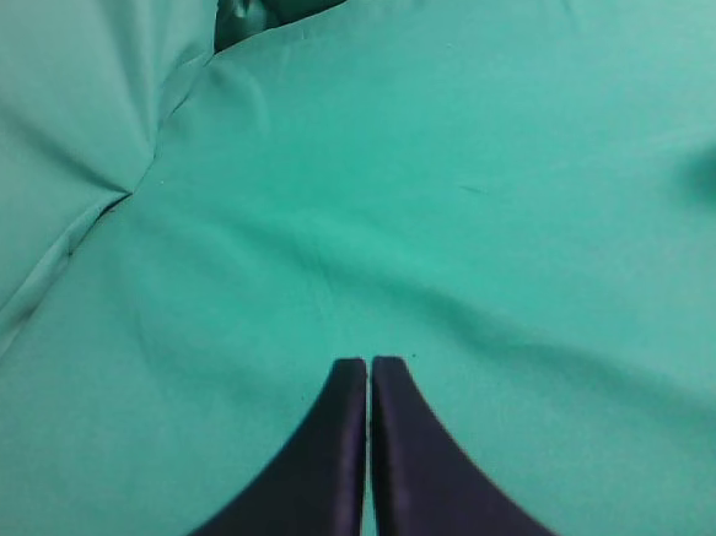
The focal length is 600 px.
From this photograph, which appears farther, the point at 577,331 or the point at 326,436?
the point at 577,331

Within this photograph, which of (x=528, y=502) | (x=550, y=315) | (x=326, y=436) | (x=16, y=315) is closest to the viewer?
(x=326, y=436)

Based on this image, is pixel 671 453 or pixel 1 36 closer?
pixel 671 453

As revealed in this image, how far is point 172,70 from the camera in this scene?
1.616ft

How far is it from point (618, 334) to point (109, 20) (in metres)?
0.379

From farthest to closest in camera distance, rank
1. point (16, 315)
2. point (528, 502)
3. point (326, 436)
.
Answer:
point (16, 315), point (528, 502), point (326, 436)

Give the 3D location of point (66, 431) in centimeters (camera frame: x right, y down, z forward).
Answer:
(-15.0, 8.4, 31.8)

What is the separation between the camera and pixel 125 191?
44.5 cm

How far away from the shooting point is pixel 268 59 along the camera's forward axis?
0.531 meters

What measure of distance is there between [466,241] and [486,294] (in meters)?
0.040

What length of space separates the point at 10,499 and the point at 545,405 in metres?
0.257

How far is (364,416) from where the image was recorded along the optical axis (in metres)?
0.097

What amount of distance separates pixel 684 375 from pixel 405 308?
0.125 metres

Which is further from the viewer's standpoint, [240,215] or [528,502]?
[240,215]

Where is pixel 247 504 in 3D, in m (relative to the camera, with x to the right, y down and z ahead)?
(-0.013, 0.027, 0.071)

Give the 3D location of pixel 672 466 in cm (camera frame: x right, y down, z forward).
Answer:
(11.8, 7.4, 23.1)

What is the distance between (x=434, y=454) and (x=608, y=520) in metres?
0.176

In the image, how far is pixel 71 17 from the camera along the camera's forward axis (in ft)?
1.254

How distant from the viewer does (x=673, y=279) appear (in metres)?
0.281

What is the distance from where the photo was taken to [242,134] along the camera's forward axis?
0.457 m

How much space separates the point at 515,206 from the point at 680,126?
11.1cm

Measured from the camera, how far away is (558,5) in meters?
0.476

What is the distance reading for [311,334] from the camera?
12.34 inches
